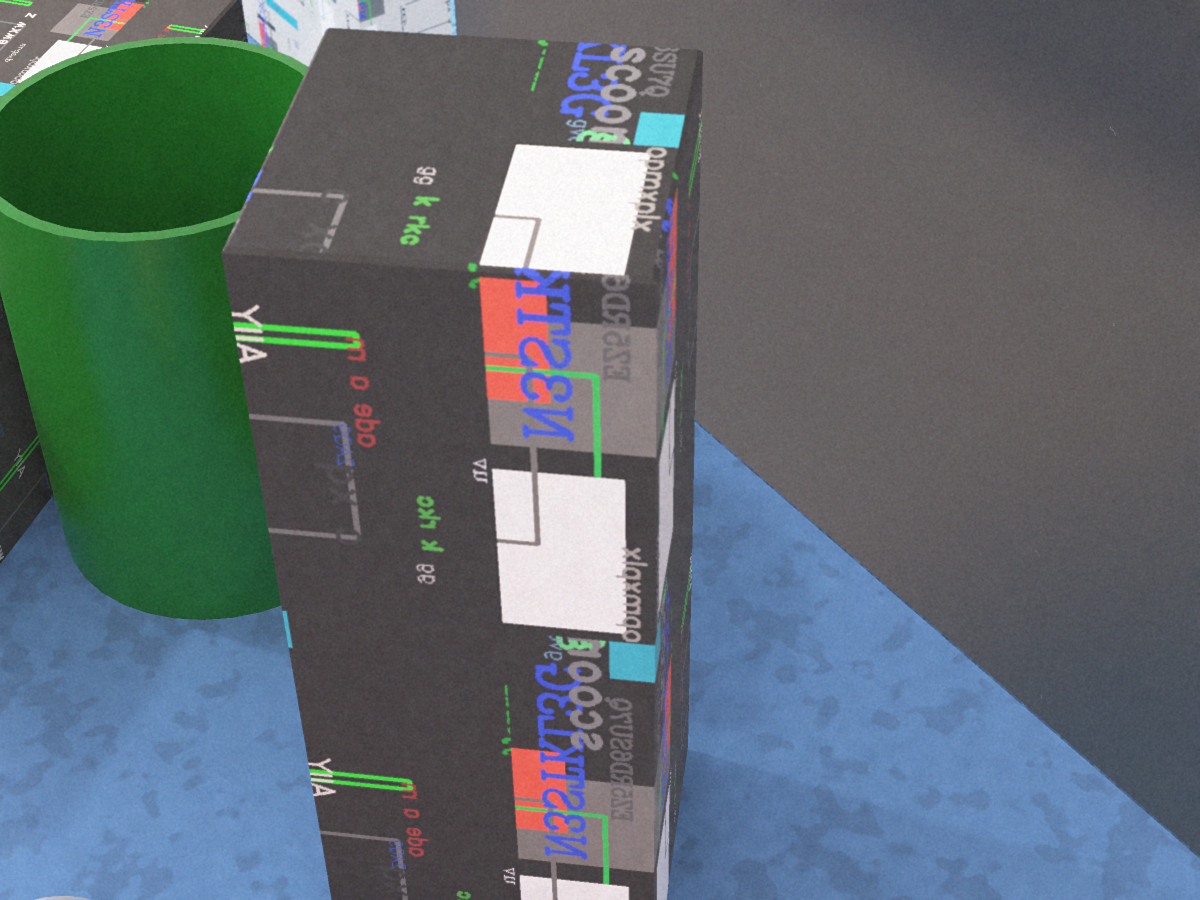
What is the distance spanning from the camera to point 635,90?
340 millimetres

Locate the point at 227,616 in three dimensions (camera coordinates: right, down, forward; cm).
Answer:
(-9.2, 4.1, 50.5)

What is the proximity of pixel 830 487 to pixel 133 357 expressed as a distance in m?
0.334

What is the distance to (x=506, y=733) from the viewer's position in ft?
1.229

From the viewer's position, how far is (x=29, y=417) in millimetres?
519

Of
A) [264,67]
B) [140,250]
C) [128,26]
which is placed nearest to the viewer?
[140,250]

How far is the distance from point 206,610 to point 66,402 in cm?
6.6

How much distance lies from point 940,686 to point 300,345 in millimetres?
222

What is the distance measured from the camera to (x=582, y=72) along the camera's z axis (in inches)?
13.55

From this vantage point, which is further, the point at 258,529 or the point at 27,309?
the point at 258,529

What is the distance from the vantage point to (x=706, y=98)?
2.267ft

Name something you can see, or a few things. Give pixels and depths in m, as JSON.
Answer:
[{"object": "mug", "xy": [142, 310], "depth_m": 0.441}]

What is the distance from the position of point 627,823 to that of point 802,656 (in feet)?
0.383

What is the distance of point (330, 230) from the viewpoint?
311 millimetres

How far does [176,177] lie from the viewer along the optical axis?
51.3 cm

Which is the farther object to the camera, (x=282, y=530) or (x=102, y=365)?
(x=102, y=365)

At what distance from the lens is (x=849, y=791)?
1.518ft

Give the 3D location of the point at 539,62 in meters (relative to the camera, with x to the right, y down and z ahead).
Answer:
(-0.010, -0.066, 0.347)
